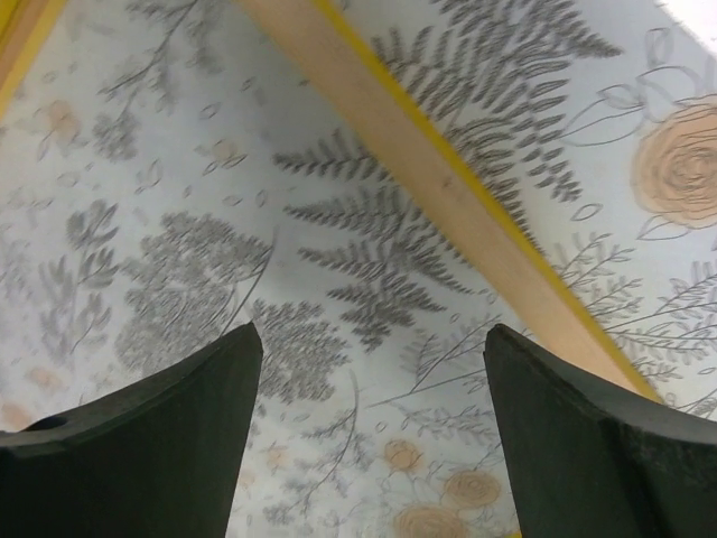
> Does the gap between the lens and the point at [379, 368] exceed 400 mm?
no
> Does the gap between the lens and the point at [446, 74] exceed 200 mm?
no
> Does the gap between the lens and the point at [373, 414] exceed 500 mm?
no
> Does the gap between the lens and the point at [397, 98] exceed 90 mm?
yes
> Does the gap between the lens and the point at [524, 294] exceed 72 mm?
yes
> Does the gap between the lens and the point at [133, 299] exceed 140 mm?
yes
